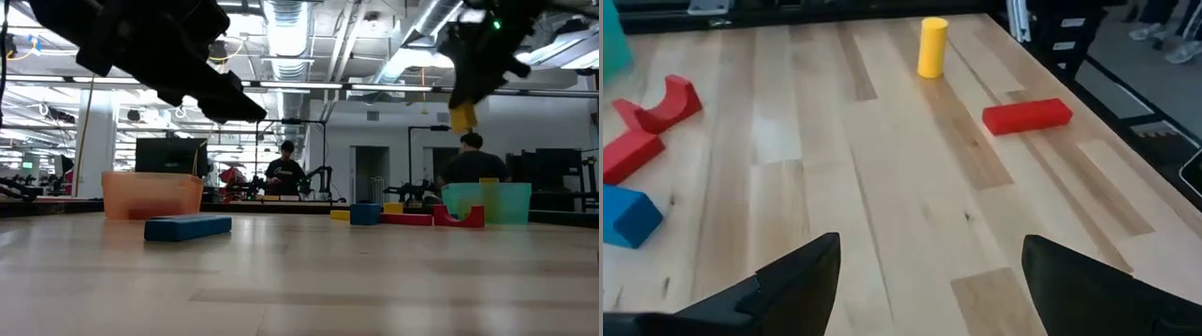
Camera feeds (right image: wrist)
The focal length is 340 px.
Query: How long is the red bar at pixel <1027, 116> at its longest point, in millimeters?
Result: I'd say 96 mm.
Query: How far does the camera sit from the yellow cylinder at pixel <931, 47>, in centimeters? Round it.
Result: 38 cm.
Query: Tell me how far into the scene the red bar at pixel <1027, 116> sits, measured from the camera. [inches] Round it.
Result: Looks like 14 in.
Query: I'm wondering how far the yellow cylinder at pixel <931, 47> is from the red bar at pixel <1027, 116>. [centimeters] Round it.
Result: Around 13 cm.
